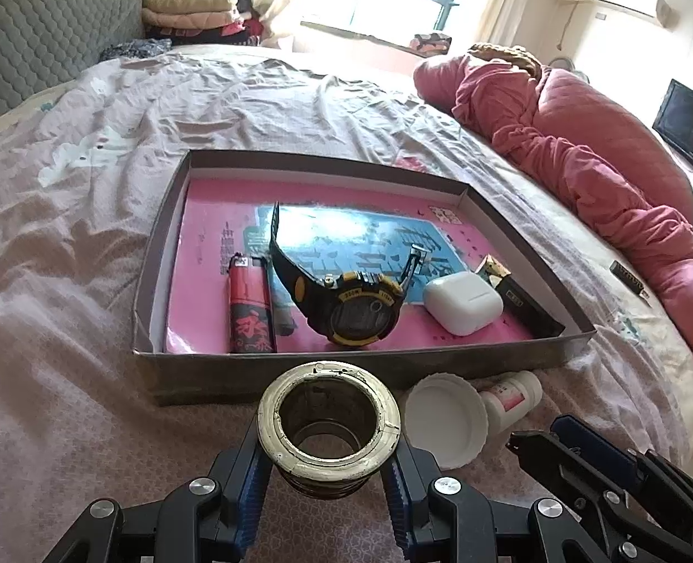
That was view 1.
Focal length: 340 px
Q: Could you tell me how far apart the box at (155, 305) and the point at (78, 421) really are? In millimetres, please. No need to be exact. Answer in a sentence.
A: The direct distance between the box at (155, 305) and the point at (78, 421) works out to 70 millimetres.
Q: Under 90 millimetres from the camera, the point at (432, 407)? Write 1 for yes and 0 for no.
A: 0
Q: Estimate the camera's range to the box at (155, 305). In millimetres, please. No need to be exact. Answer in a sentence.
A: The z-distance from the camera to the box at (155, 305) is 154 millimetres.
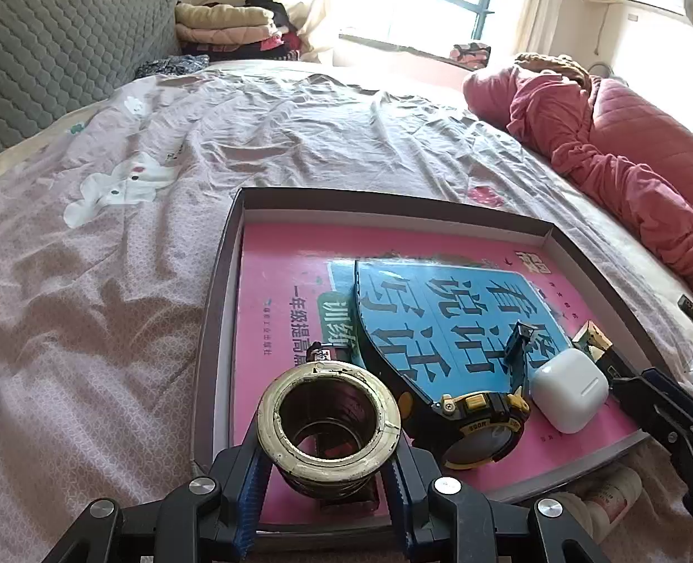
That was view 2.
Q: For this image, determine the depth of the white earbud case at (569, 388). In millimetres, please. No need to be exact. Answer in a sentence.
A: The estimated depth of the white earbud case at (569, 388) from the camera is 151 millimetres.
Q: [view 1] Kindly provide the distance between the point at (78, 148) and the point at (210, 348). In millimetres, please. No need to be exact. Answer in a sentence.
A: The real-world distance between the point at (78, 148) and the point at (210, 348) is approximately 341 millimetres.
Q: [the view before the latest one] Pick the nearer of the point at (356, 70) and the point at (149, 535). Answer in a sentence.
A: Of the point at (149, 535) and the point at (356, 70), the one nearer the lens is the point at (149, 535).
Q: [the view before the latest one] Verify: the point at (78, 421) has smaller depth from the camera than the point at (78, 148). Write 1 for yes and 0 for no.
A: 1
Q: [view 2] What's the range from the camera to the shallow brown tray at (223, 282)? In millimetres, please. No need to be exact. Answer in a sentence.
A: The distance between the camera and the shallow brown tray at (223, 282) comes out to 169 millimetres.
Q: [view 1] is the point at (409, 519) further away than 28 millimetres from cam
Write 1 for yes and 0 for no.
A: 1
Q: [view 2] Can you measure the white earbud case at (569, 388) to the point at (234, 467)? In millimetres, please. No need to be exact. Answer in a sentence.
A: The actual distance between the white earbud case at (569, 388) and the point at (234, 467) is close to 168 millimetres.
